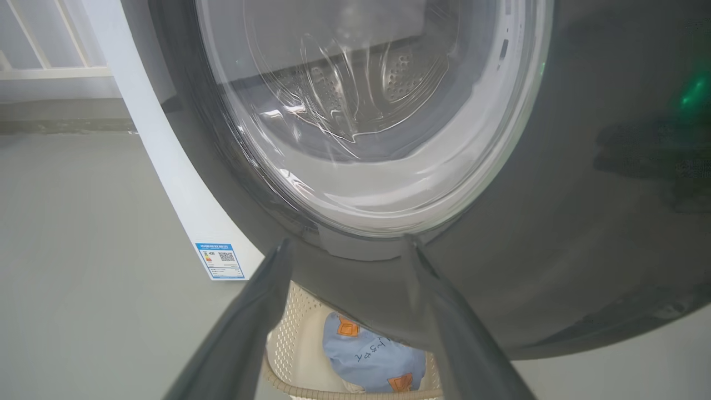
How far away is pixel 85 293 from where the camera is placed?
1.824 feet

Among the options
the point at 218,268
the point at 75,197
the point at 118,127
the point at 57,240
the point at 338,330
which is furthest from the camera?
the point at 118,127

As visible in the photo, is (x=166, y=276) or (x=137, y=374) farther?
(x=166, y=276)

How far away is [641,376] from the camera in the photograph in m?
0.469

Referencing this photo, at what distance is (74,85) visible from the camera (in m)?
1.174

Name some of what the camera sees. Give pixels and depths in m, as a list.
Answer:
- clothes (372, 359): 0.391 m

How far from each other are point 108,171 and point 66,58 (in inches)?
23.40

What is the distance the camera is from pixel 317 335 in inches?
20.28

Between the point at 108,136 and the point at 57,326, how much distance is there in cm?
95.9

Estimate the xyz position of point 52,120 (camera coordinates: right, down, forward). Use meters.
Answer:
(-1.279, -0.404, 1.073)

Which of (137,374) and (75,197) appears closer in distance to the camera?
(137,374)

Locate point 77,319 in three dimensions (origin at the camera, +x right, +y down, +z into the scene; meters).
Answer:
(-0.550, 0.205, 0.512)

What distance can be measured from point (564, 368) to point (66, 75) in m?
1.887

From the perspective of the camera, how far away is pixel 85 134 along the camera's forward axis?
1120 millimetres

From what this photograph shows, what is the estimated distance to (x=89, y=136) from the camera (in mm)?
1107

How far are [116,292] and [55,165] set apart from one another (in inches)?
30.04

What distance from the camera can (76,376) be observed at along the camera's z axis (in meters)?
0.435

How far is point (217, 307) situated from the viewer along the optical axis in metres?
0.547
